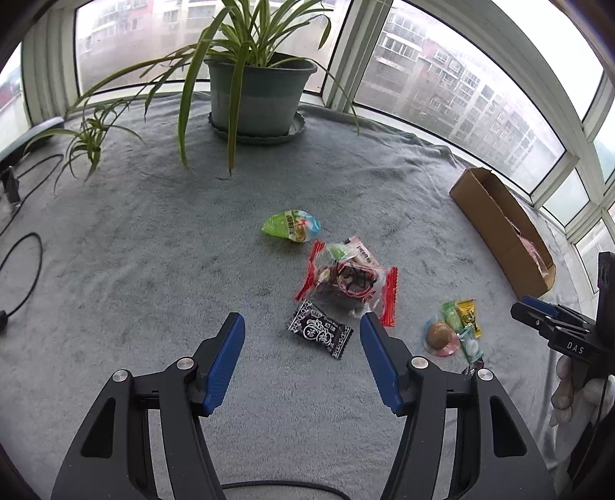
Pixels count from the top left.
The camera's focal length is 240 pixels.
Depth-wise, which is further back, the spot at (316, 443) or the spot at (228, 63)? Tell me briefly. The spot at (228, 63), by depth.
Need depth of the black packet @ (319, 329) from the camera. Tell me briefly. 16.8 cm, roughly.
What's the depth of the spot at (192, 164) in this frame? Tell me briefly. Somewhere near 24.6 cm.
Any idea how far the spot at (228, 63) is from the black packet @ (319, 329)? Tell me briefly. Somewhere around 28.4 cm.
